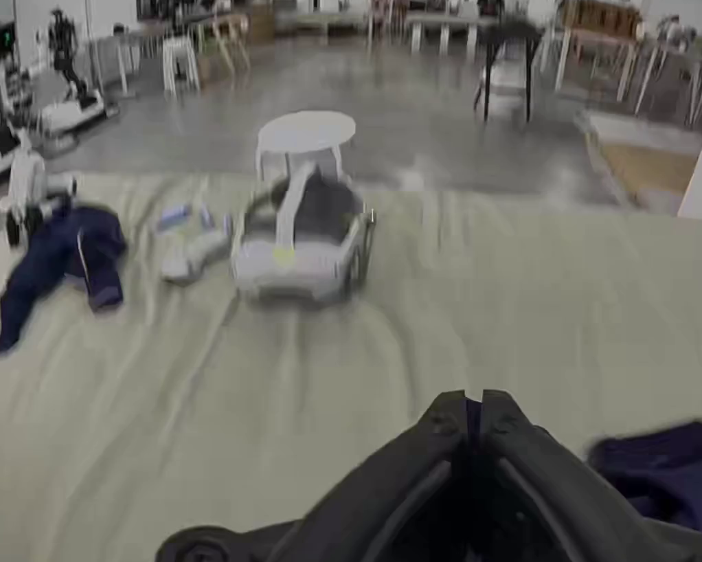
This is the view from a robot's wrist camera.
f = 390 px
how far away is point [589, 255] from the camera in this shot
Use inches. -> roughly 22.0 in
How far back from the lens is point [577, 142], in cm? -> roughly 222.4 cm
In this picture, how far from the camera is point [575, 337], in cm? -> roughly 43.9 cm
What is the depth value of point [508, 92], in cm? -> roughly 236.4 cm
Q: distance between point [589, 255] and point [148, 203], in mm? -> roughly 887 mm
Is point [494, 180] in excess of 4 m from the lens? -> no
